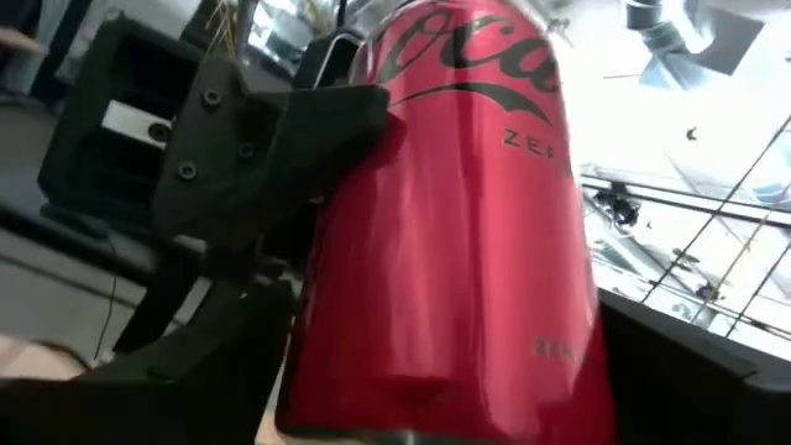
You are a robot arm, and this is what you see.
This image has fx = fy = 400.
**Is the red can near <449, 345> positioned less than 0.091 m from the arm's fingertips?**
yes

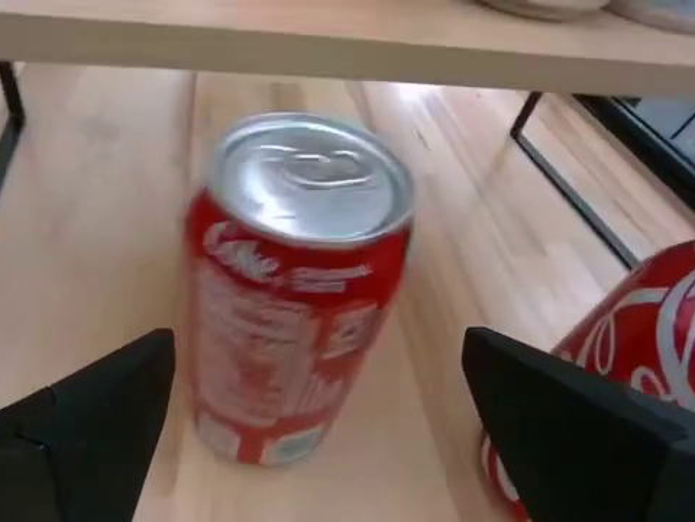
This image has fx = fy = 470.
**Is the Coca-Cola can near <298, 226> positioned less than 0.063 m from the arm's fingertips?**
yes

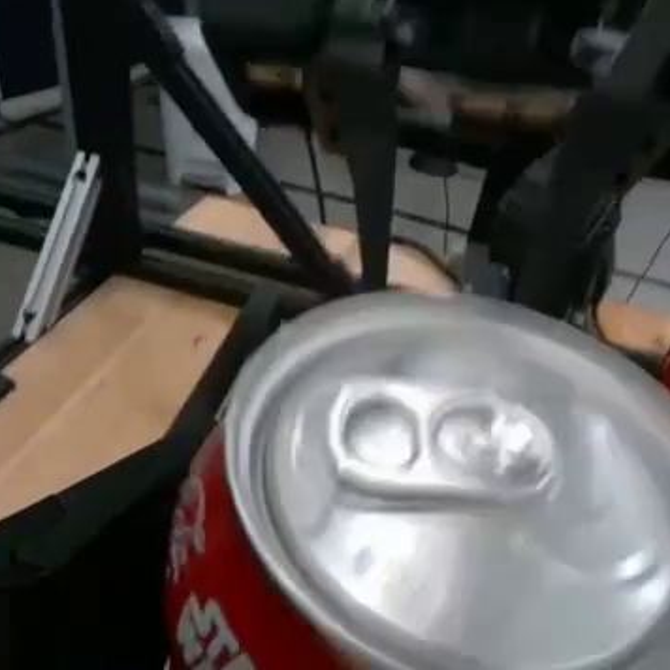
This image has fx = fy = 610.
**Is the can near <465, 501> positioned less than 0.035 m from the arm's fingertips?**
no

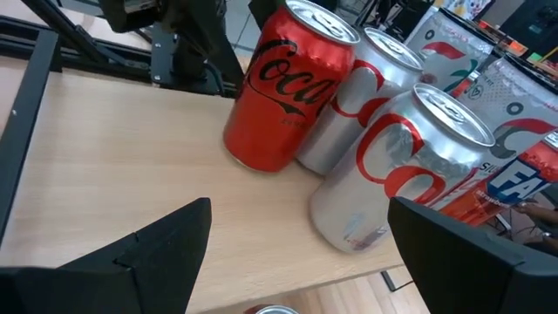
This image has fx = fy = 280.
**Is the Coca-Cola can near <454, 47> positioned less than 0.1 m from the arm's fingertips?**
no

